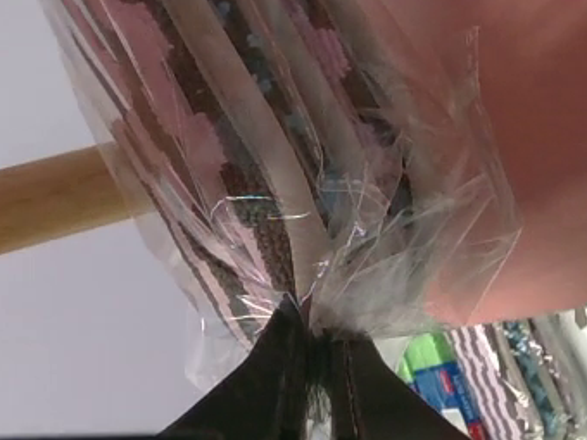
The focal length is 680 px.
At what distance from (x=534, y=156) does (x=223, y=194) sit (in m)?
0.067

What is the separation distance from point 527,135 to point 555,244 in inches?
0.97

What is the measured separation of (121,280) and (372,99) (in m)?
0.839

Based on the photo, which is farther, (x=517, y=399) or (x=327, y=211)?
(x=517, y=399)

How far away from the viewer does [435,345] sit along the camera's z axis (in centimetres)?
58.0

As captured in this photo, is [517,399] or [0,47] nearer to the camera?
[517,399]

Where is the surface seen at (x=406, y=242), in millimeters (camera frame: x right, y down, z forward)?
(24, 5, 141)

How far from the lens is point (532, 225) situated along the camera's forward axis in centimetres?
15.3

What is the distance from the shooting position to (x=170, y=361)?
92.2cm

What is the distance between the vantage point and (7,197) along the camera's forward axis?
24.5 cm

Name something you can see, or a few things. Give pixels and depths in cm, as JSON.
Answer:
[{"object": "pack", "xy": [227, 71], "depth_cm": 13.6}]

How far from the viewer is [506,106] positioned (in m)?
0.149

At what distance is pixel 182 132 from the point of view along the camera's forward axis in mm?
140

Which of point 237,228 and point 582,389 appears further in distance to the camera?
point 582,389

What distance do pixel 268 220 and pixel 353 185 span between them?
0.018m

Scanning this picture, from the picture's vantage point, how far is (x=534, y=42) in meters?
0.134

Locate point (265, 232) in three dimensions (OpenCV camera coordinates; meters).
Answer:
(-0.006, 0.002, 0.138)

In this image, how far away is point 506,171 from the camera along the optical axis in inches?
6.15
